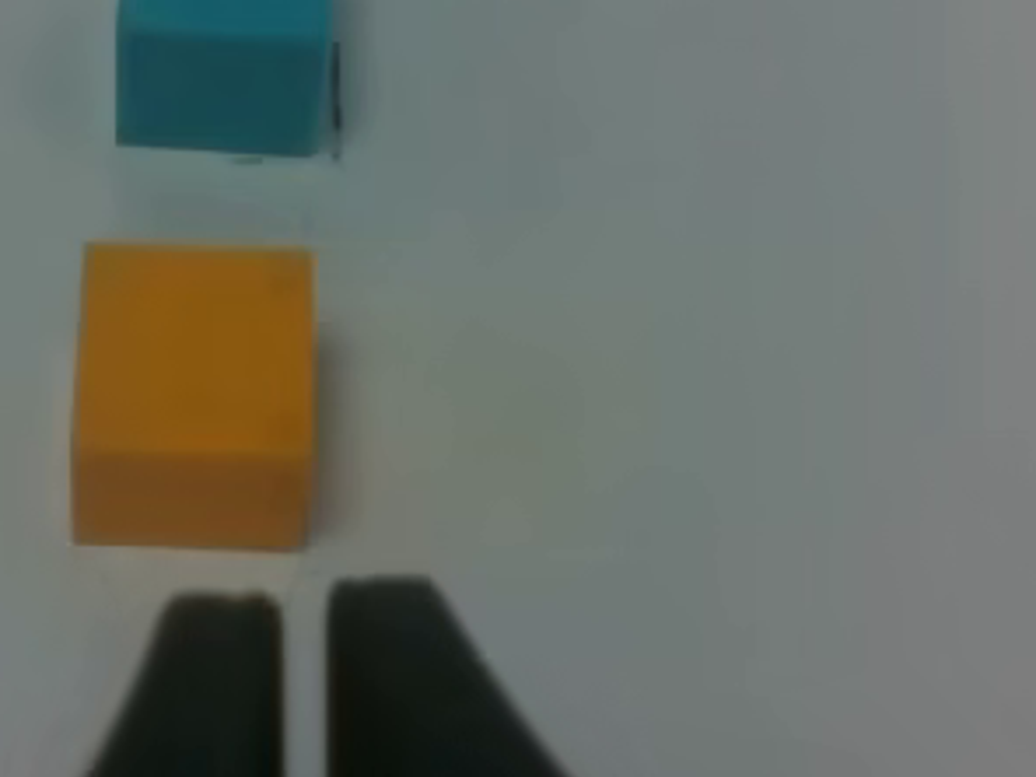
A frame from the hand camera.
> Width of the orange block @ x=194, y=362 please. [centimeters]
4.0 centimeters or so.
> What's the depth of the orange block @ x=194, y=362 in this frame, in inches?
14.2 inches or so.
